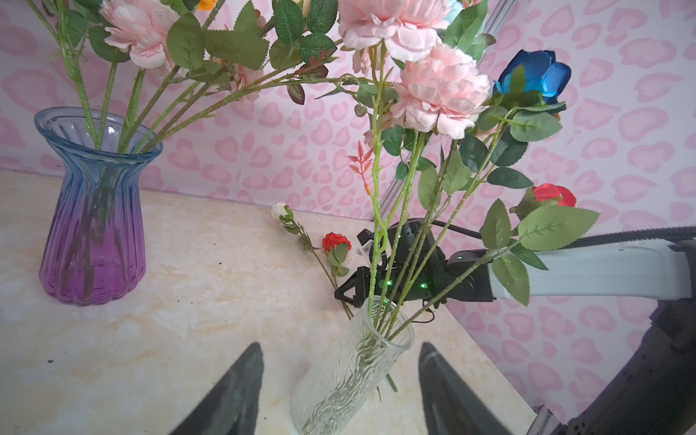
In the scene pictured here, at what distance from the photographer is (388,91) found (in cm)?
20.6

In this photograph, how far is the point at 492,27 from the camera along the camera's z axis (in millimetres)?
771

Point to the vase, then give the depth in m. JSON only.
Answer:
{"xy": [350, 372], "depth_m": 0.279}

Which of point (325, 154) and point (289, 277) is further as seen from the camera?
point (325, 154)

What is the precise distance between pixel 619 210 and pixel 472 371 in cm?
48.7

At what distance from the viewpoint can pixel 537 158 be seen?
2.241ft

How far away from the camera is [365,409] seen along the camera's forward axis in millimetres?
396

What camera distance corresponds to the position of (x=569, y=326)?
60.5 cm

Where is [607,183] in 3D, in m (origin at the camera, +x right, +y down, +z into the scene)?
(0.641, -0.075, 0.580)

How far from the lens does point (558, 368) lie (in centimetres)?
61.3

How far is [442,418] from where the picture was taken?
0.246ft

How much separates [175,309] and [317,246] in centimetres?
37.0

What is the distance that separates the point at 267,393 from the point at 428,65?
0.414 metres

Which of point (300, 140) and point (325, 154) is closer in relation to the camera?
point (300, 140)

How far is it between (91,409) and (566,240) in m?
0.525

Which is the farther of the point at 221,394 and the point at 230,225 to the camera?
the point at 230,225

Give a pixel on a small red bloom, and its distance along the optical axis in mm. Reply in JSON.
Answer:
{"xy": [336, 241], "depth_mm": 673}

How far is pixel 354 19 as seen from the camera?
0.166 m

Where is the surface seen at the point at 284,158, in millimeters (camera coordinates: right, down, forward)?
(-159, -160, 707)
